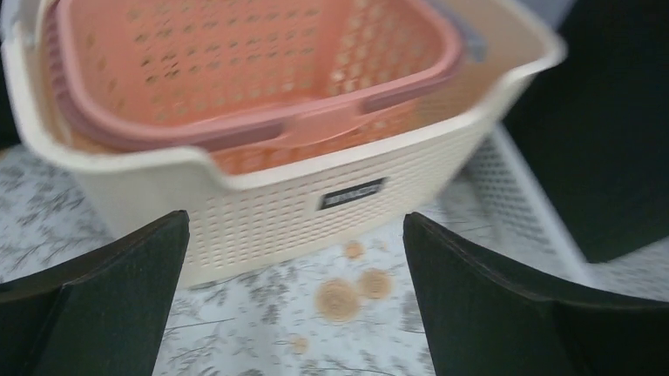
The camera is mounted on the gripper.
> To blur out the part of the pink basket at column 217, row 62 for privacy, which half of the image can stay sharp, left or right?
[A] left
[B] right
B
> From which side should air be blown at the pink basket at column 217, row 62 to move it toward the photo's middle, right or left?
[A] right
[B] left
B
